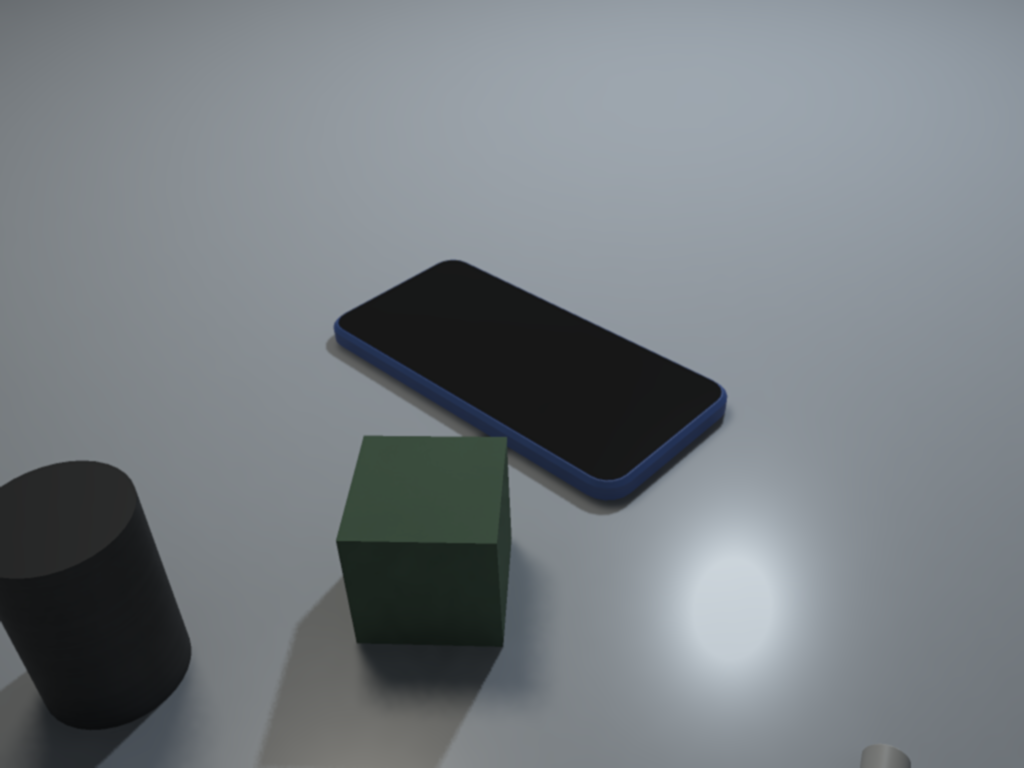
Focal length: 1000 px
Does the surface at (936, 525) appear closer to the camera than the block @ (428, 541) in this picture? No.
What depth does the camera see the cylinder @ (88, 595) at? A rough figure will do. Maybe 0.23 metres.
Is the surface at (72, 761) nearer the camera than the phone @ (535, 376), or is it the reverse? It's the surface at (72, 761).
How far are the phone @ (535, 376) and the block @ (428, 541) from each other? A rough figure will do. It's about 0.12 metres.
How much farther off is the surface at (787, 387) than the surface at (391, 490)? A rough figure will do. by 0.09 metres
distance from camera to the surface at (134, 748)? A rough figure will do. Maybe 0.25 metres.
Between the surface at (461, 363) and the surface at (81, 585), what's closest to the camera? That would be the surface at (81, 585).
Could you tell me how far apart the cylinder @ (88, 595) and the surface at (936, 525) really are? A rough figure will do. Straight line: 0.23 metres.
